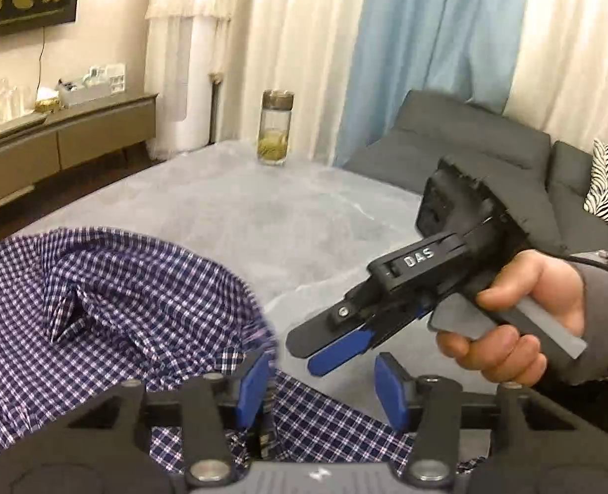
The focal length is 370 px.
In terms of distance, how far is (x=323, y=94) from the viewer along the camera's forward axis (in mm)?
1924

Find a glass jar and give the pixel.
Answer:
[275,136]

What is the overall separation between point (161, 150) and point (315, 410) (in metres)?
2.107

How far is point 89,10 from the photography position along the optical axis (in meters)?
1.476

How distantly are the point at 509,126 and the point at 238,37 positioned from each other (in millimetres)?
1580

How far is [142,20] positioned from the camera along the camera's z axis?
5.911ft

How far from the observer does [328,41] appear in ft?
5.800

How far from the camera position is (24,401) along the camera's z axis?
0.777 ft

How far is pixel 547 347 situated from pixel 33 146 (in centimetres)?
182.4

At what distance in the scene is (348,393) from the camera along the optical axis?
317mm

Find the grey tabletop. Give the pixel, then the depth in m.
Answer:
(269, 207), 0.605 m

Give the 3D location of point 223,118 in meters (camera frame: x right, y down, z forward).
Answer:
(-0.504, -0.810, 2.172)

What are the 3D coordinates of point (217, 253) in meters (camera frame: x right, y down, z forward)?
(-0.114, 0.008, 0.479)

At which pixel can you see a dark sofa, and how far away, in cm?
(468, 138), 143.2 cm

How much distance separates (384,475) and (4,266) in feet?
1.578

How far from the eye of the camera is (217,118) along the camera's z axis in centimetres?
217.3

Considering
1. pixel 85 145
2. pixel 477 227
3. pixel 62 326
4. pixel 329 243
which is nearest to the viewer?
pixel 477 227

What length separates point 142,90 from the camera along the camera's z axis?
197.8 cm

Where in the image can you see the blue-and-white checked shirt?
(71, 316)

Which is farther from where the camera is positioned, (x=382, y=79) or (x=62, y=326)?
(x=382, y=79)

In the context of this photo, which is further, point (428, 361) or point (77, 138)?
point (77, 138)
